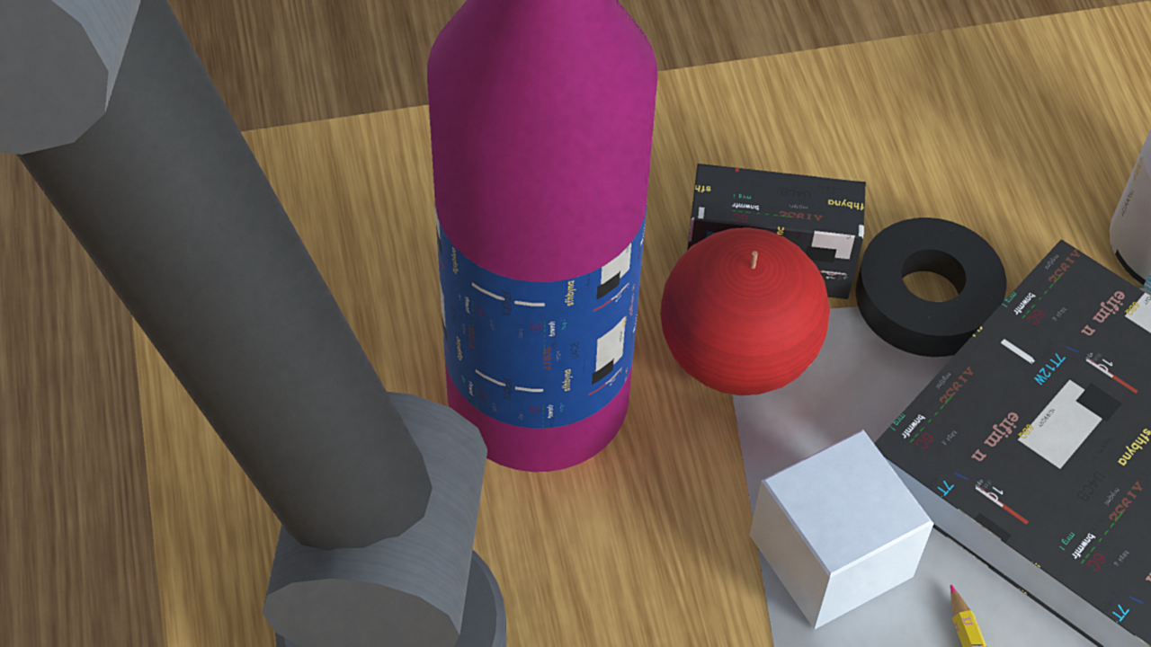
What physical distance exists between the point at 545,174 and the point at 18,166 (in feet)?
4.638

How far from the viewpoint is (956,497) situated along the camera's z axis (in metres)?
0.851

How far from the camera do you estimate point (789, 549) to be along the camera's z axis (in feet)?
2.716

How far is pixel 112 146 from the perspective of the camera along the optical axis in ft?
1.675

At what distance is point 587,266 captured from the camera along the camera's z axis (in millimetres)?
756

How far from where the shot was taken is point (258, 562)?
2.810 ft

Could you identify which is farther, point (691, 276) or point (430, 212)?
point (430, 212)

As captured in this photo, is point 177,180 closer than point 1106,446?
Yes

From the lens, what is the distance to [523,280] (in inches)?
29.83

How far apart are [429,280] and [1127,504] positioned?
1.154ft

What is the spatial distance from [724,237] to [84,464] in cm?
106.9

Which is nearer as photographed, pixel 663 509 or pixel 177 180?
pixel 177 180

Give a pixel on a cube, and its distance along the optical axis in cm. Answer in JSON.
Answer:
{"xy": [839, 528], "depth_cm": 81.1}

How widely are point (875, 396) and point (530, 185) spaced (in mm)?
276

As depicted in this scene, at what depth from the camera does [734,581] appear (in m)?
0.857

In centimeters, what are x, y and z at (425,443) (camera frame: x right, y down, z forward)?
(-5.7, 4.6, 72.1)

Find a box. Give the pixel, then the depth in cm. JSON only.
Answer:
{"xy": [787, 214], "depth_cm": 90.9}

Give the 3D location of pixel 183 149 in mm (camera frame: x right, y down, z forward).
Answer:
(-109, -49, 527)

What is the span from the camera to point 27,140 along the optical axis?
0.487m
